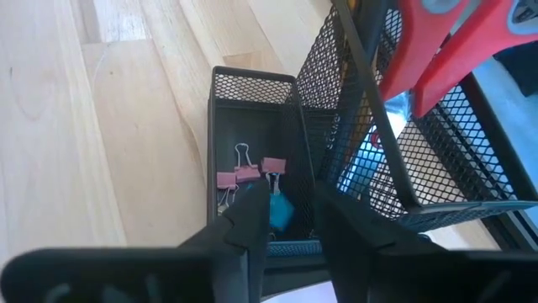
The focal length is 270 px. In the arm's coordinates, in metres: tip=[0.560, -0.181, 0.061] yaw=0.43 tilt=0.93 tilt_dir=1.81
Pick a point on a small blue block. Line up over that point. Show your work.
Small blue block: pixel (278, 209)
Where the gripper would land: (257, 238)
Offset right in the image ≈ 0.012 m
Offset up in the image ≈ 0.017 m
Image right, in the arm's axes = (cos(yaw), sin(yaw)) = (cos(0.43), sin(0.43)) = (0.909, 0.417)
Image up, in the arm's axes = (-sin(yaw), cos(yaw)) = (-0.417, 0.909)
Move = offset right × image right + offset up × image up = 0.012 × (0.909, 0.417) + 0.017 × (-0.417, 0.909) = (0.004, 0.020) m
Goal = tip + move = (0.560, -0.181) + (0.004, 0.020) = (0.564, -0.161) m
Length of the move = √(0.004² + 0.020²) = 0.02040 m
Lined up before moving (within 0.02 m)? 0.02040 ≥ 0.02, so no
